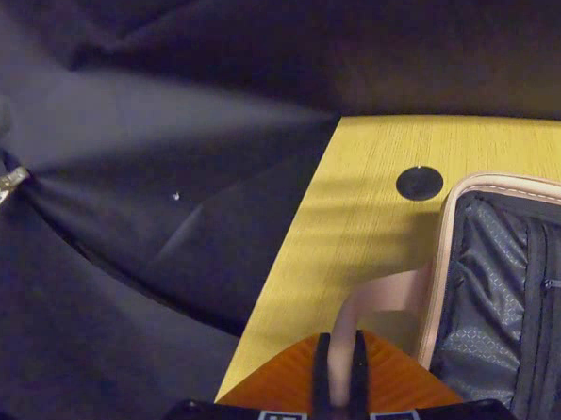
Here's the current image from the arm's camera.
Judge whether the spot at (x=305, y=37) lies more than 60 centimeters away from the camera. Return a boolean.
false
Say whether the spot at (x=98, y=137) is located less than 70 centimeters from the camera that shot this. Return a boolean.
true
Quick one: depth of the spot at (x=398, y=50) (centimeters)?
25 centimeters
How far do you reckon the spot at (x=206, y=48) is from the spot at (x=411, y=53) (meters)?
0.23 meters
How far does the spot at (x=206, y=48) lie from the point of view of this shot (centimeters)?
29 centimeters
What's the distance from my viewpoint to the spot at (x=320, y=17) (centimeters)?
22 centimeters
